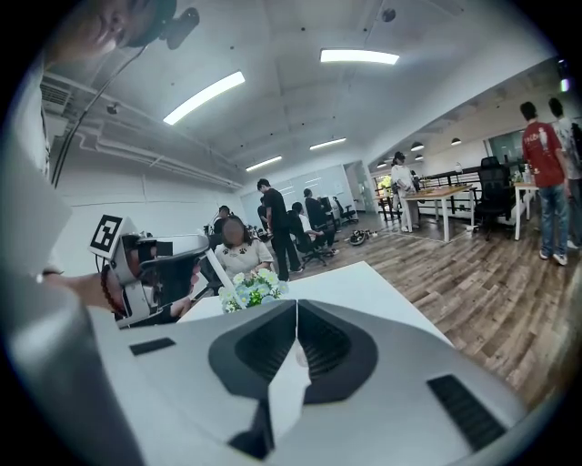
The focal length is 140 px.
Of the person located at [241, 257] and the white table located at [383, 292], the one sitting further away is the person.
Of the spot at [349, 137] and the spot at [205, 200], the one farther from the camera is the spot at [349, 137].
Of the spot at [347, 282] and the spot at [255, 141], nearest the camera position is the spot at [347, 282].
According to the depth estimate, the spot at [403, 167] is 2.20 m from the camera.
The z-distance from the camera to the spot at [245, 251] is 1.12 m.
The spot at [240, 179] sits 5.10 m from the camera.
